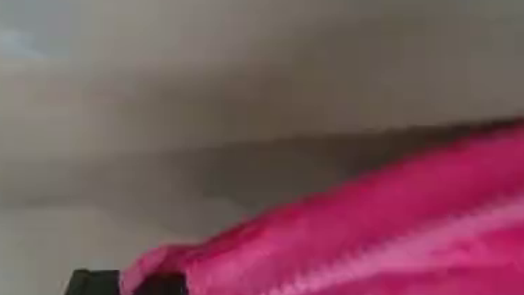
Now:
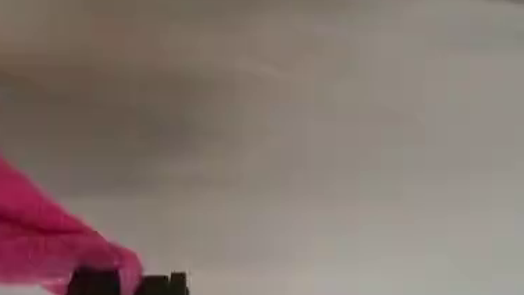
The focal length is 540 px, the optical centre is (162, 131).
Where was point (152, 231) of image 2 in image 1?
out of view
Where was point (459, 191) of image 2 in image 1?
out of view
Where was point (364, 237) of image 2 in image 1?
out of view
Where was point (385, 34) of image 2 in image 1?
out of view
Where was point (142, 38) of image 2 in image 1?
out of view
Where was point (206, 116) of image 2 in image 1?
out of view
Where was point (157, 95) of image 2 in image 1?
out of view
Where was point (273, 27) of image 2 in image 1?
out of view
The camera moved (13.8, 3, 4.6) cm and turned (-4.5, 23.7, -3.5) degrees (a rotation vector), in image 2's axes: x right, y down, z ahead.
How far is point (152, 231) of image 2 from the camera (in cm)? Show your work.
Match in image 1: out of view, so can't triangulate
Depth ~ 27.2 cm
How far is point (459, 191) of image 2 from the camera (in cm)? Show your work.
Match in image 1: out of view, so can't triangulate
Depth ~ 28.4 cm
